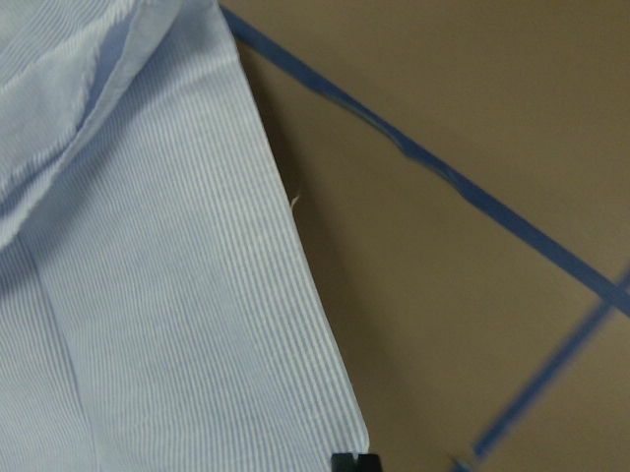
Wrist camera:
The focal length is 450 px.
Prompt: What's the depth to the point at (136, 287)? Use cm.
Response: That's 24.9 cm.

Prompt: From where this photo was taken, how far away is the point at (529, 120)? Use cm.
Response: Roughly 23.8 cm.

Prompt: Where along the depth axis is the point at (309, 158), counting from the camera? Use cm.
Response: Roughly 25.0 cm.

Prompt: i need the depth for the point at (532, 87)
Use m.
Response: Around 0.236 m.

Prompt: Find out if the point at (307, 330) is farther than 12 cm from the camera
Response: Yes

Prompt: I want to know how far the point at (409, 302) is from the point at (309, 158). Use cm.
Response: Estimated: 9.6 cm.

